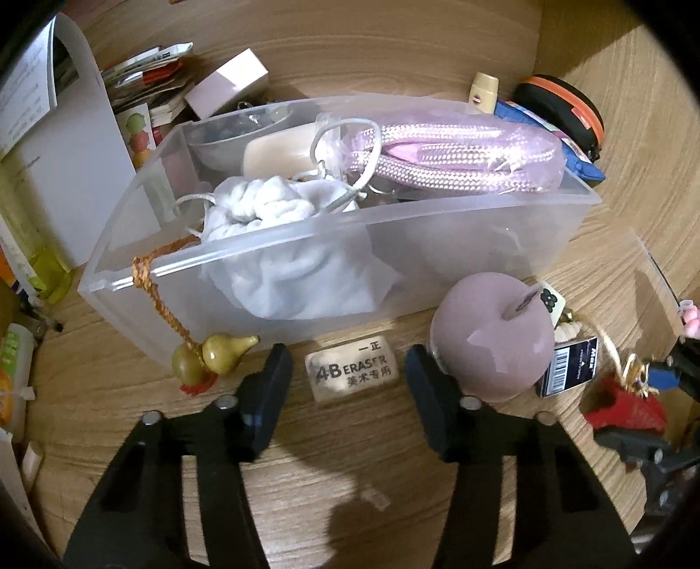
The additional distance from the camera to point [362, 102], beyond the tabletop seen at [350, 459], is 8.3 cm.
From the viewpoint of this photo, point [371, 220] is 7.8 cm away.
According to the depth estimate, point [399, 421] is 10.8 cm from the camera.
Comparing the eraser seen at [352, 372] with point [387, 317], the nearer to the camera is the eraser seen at [352, 372].
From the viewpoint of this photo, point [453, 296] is 11.2 cm away.
